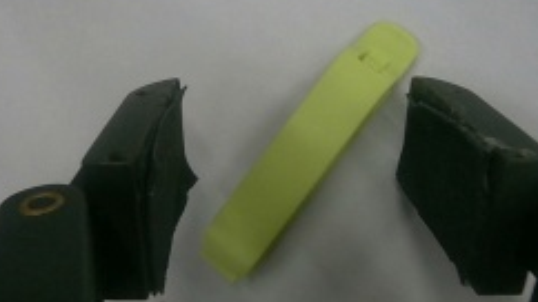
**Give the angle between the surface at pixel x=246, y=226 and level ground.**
Around 4 degrees

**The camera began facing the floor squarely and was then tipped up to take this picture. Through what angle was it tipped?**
Around 13 degrees

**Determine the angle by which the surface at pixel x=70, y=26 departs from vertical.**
Around 90 degrees

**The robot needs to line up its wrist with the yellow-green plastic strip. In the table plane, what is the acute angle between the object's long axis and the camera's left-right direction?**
Around 52 degrees

